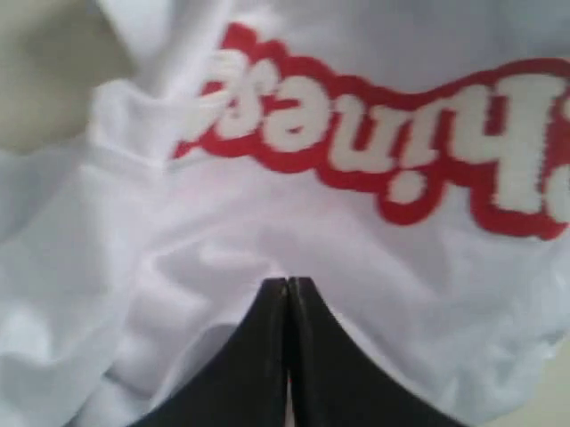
true distance the point at column 324, row 408 to the point at column 272, row 342 (meters) = 0.023
closer: the point at column 67, row 39 or the point at column 255, row 358 = point at column 255, row 358
sensor-to-point at column 324, row 408 distance (meters) = 0.062
the point at column 363, row 354 depth from viewpoint (meters) = 0.080
the point at column 272, row 342 camera distance (meters) = 0.083
the point at column 255, row 358 to the point at column 67, row 39 dist (meters) = 0.223
direct distance the point at column 327, row 382–the point at column 315, row 326 (meters) = 0.019
